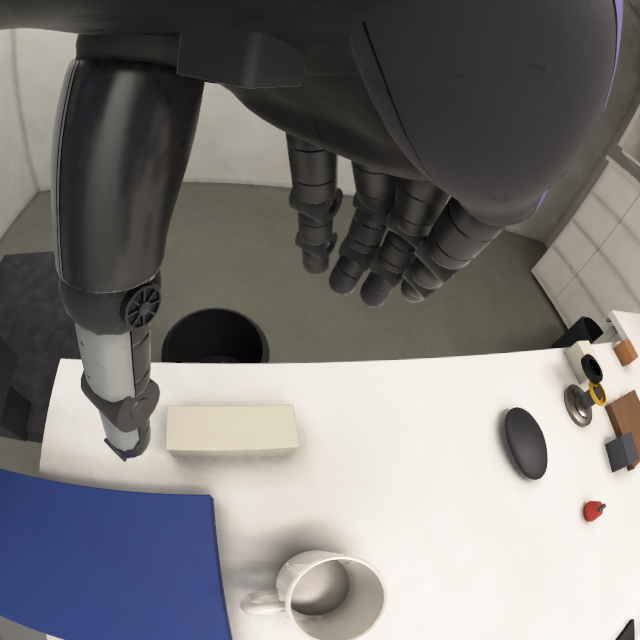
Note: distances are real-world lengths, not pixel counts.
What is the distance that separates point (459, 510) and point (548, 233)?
151.72 inches

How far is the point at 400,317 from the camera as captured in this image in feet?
5.25

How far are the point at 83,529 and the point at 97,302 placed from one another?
28.9 cm

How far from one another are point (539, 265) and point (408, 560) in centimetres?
277.0

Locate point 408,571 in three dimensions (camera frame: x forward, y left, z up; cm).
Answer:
(26.8, -10.3, -29.2)

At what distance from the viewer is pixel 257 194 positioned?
6.656 ft

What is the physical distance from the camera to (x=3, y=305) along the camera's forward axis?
0.51 metres

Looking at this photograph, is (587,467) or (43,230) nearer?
(587,467)

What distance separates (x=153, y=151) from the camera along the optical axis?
6.3 cm

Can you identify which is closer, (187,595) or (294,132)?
(294,132)

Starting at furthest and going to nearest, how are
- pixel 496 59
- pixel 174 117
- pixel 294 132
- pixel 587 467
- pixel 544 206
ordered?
pixel 544 206, pixel 587 467, pixel 294 132, pixel 174 117, pixel 496 59

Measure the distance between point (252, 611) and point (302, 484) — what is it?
161mm

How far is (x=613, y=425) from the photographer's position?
1.554 feet

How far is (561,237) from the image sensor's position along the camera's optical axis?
196.8 cm

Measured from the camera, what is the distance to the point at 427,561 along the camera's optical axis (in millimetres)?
278

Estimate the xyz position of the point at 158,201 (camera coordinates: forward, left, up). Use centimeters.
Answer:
(7.5, 4.5, 3.3)

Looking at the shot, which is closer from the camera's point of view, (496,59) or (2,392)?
(496,59)

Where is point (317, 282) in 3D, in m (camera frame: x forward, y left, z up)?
(1.612, 0.013, 0.195)

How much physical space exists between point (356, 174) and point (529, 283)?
276.3cm

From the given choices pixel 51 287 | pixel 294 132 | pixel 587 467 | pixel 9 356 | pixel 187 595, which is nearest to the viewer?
pixel 294 132

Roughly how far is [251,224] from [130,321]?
6.034 feet

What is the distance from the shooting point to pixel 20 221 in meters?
1.38

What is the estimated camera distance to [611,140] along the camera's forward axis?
1.83 metres
